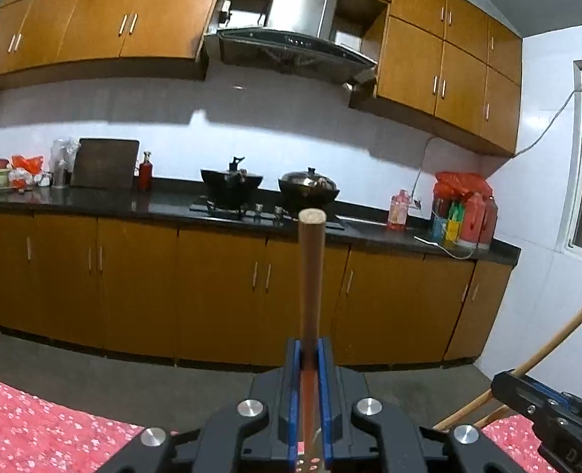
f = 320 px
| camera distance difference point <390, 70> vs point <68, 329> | 21 cm |
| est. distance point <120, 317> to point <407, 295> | 141 cm |
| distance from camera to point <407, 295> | 151 cm |
